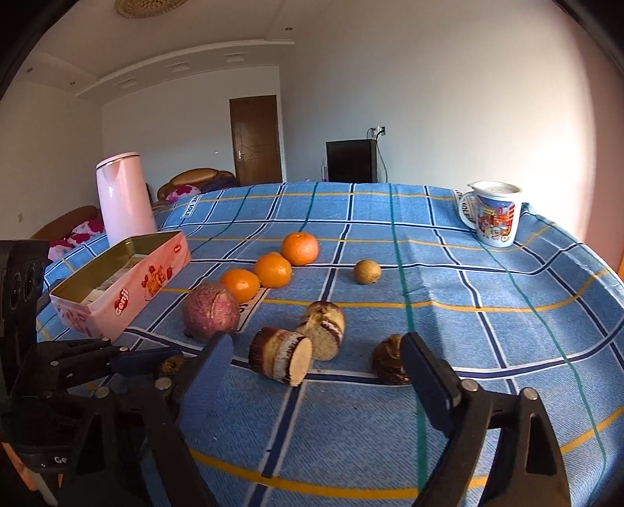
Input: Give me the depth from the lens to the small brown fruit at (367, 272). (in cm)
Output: 23.9 centimeters
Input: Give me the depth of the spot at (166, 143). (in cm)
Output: 319.7 centimeters
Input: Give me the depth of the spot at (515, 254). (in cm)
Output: 27.6 centimeters
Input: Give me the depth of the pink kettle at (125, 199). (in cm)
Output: 38.6 centimeters
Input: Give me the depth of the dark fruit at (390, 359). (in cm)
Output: 13.4 centimeters
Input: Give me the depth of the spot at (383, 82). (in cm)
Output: 130.5 centimeters
